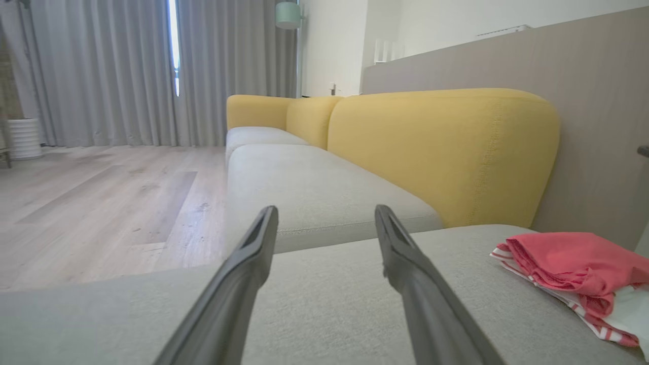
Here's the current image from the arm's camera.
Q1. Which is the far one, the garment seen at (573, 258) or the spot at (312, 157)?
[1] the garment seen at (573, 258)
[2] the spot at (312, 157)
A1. 2

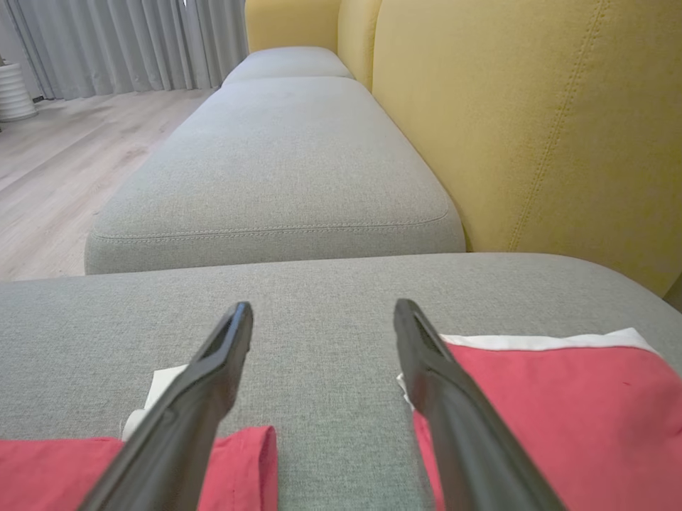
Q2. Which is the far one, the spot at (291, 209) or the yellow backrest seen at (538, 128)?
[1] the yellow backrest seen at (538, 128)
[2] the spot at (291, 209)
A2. 2

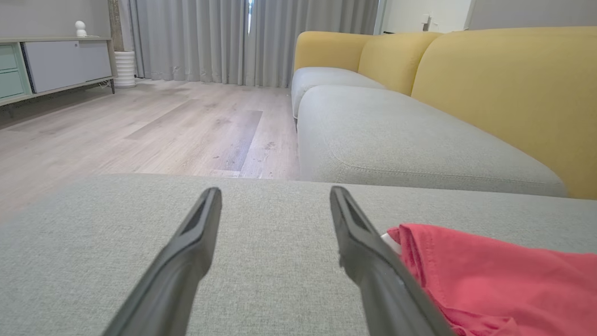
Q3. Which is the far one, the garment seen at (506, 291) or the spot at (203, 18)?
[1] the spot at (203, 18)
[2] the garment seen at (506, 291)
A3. 1

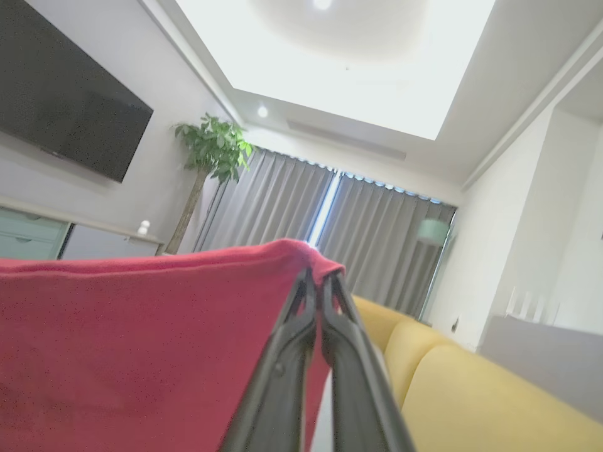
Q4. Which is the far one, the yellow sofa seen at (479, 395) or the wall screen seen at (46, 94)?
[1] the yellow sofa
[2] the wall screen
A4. 2

